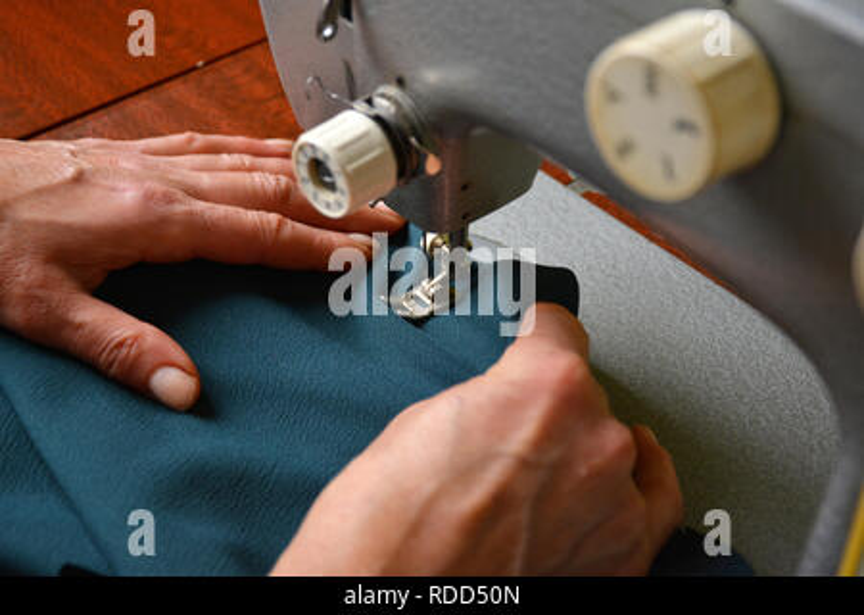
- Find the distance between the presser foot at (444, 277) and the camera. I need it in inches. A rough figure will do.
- It's about 16 inches away.
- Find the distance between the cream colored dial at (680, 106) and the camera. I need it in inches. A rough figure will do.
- It's about 12 inches away.
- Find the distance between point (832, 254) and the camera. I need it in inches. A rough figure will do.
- It's about 12 inches away.
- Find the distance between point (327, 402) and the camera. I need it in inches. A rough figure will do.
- It's about 15 inches away.
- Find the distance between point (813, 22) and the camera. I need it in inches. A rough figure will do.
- It's about 12 inches away.
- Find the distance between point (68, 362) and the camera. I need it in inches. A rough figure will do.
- It's about 15 inches away.
